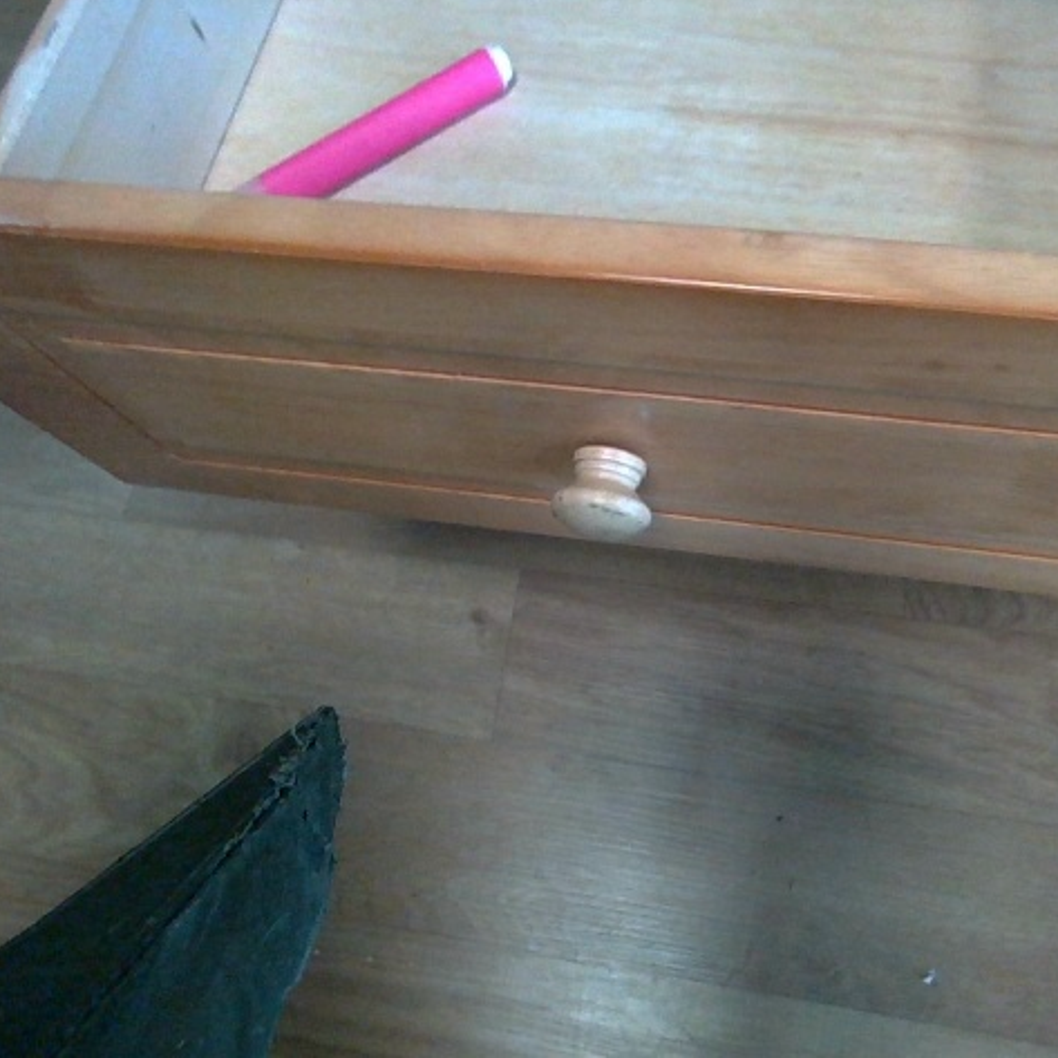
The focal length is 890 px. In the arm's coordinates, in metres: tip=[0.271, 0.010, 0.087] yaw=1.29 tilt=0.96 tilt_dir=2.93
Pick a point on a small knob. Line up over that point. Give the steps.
Small knob: at (602, 508)
Spot straight below the gripper: (710, 896)
Offset right in the picture ≈ -0.022 m
Offset up in the picture ≈ 0.073 m
Picture right, in the arm's axes = (cos(yaw), sin(yaw)) = (cos(1.29), sin(1.29)) = (0.277, 0.961)
Picture up, in the arm's axes = (-sin(yaw), cos(yaw)) = (-0.961, 0.277)
Move = offset right * picture right + offset up * picture up = -0.022 * (0.277, 0.961) + 0.073 * (-0.961, 0.277) = (-0.076, -0.001) m
Target = tip + move = (0.271, 0.010) + (-0.076, -0.001) = (0.195, 0.009) m
Distance to move = sqrt((-0.076)^2 + (-0.001)^2) = 0.076 m
Already lined up (within 0.02 m)? 0.076 >= 0.02, so no
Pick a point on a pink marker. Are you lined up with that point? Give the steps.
Pink marker: at (432, 106)
Spot straight below the gripper: (710, 896)
Offset right in the picture ≈ -0.087 m
Offset up in the picture ≈ 0.239 m
Picture right, in the arm's axes = (cos(yaw), sin(yaw)) = (cos(1.29), sin(1.29)) = (0.277, 0.961)
Picture up, in the arm's axes = (-sin(yaw), cos(yaw)) = (-0.961, 0.277)
Move = offset right * picture right + offset up * picture up = -0.087 * (0.277, 0.961) + 0.239 * (-0.961, 0.277) = (-0.254, -0.017) m
Target = tip + move = (0.271, 0.010) + (-0.254, -0.017) = (0.017, -0.007) m
Distance to move = sqrt((-0.254)^2 + (-0.017)^2) = 0.255 m
Lined up (within 0.02 m)? 0.255 >= 0.02, so no
